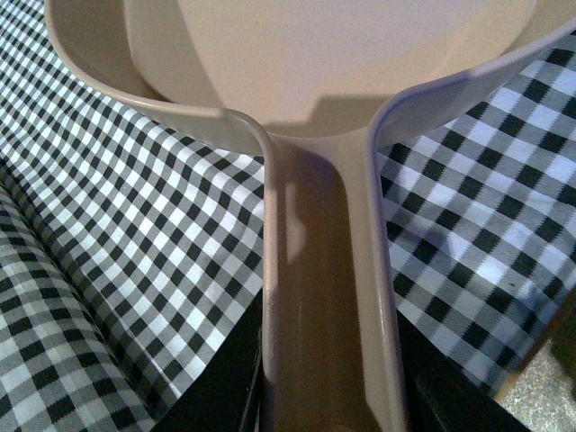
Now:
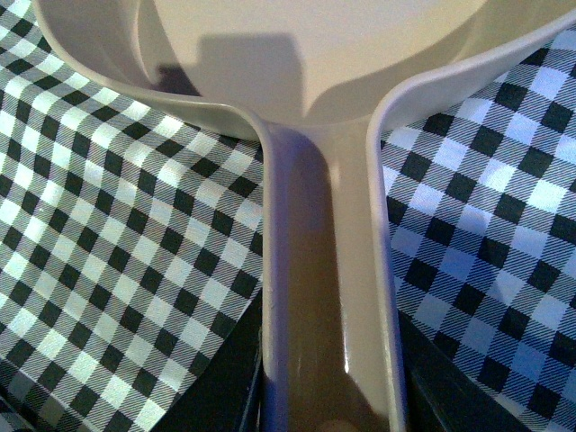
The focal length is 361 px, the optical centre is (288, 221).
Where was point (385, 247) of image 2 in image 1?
moved
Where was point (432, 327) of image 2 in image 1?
hidden
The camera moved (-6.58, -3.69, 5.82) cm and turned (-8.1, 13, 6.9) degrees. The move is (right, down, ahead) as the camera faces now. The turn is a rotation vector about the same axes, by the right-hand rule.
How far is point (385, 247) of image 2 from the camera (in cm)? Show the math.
Same point in image 1: it moved, so can't triangulate
Estimated depth: about 8.4 cm
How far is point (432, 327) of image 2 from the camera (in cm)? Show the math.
Same point in image 1: hidden, so can't triangulate
Estimated depth: about 13.3 cm
